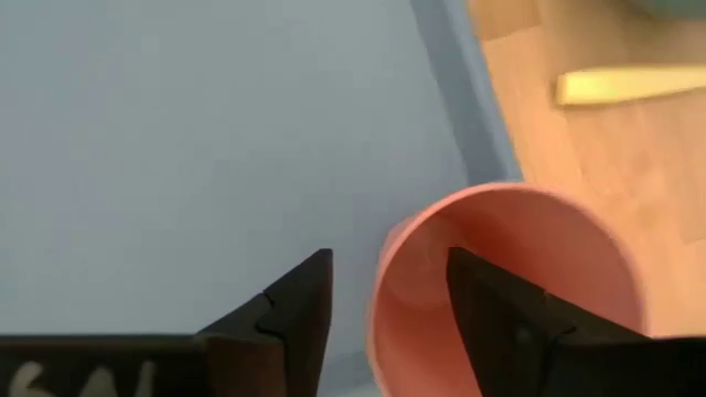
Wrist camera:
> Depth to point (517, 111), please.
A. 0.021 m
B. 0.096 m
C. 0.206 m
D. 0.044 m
C
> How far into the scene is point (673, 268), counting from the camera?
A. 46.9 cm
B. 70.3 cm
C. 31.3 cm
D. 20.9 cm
D
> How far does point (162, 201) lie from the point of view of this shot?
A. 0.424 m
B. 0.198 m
B
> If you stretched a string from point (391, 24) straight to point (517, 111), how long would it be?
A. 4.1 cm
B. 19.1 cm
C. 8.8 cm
C
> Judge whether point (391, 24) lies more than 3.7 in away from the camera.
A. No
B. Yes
B
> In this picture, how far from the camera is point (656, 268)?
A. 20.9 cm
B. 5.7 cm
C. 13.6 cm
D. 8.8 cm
A
